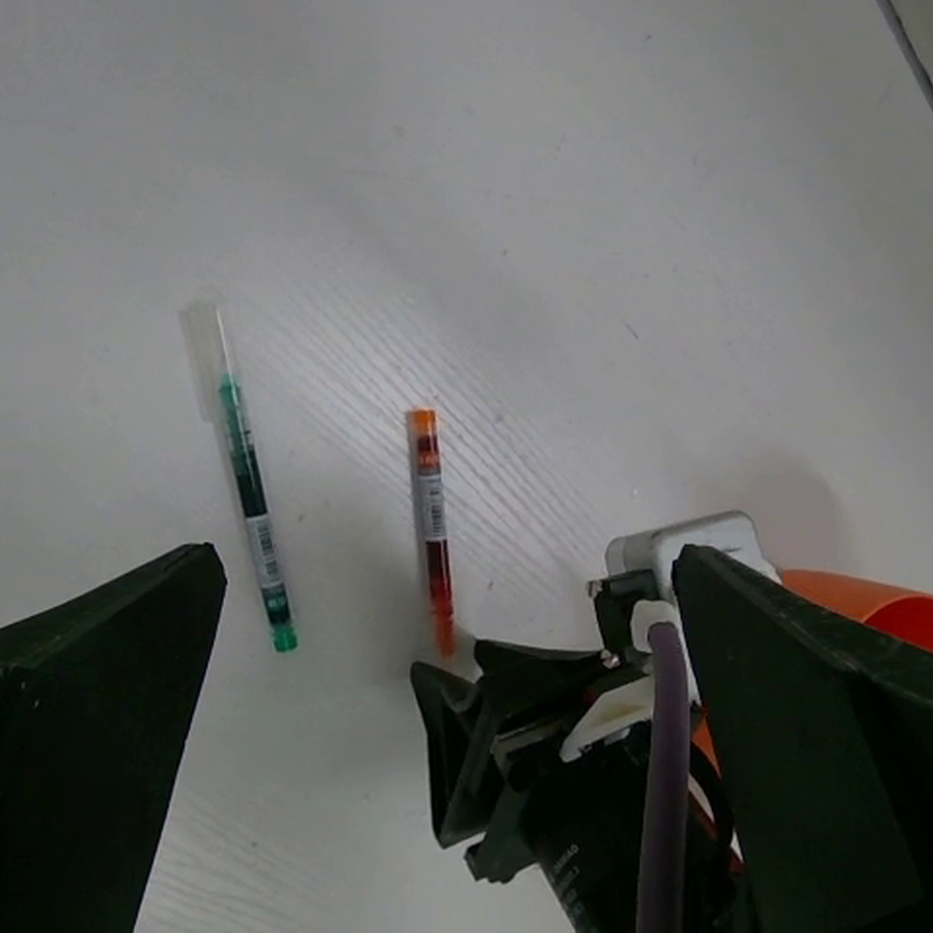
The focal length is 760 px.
- Ignoring left-right and up-down, how far ahead of the fingers along the tool axis is the green pen seen at (207, 329)?
- 148 mm
- how far r the fingers from the red pen seen at (422, 418)
- 192 mm
- How far sideways must you move the gripper to be aligned with the green pen seen at (207, 329)?
- 99 mm to the left
